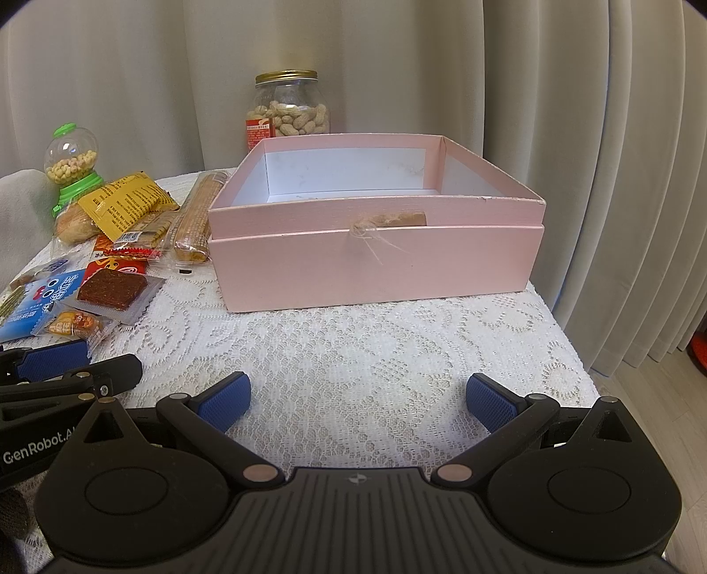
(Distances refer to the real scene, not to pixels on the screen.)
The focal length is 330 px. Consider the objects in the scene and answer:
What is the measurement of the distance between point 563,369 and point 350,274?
4.88 inches

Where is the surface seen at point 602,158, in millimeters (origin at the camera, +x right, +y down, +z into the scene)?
(383, -220, 392)

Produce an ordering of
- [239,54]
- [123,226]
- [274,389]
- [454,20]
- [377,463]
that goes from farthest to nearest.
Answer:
[239,54], [454,20], [123,226], [274,389], [377,463]

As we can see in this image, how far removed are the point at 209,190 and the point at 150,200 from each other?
7.9 cm

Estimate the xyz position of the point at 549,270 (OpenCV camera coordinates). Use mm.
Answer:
(328, -45, 517)

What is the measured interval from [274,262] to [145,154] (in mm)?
466

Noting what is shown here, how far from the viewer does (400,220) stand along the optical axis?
0.523 feet

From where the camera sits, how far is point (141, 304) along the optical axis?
7.57 inches

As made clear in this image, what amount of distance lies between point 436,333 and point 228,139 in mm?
451

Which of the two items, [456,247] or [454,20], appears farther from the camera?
[454,20]

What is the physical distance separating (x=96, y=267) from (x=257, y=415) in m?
0.208

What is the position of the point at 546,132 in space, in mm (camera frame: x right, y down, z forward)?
(274, -242, 393)

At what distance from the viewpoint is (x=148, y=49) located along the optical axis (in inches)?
12.91

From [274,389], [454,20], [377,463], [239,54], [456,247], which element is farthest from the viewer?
[239,54]

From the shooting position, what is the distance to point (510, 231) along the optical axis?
17.0 cm

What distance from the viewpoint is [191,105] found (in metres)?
0.431

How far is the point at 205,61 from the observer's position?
1.179 ft

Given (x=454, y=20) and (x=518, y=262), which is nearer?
(x=518, y=262)

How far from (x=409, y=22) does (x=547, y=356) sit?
48.3 cm

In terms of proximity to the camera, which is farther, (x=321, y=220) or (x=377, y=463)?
(x=321, y=220)

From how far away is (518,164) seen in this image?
0.422m

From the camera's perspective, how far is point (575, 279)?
0.527m

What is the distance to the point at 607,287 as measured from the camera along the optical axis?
0.546 metres
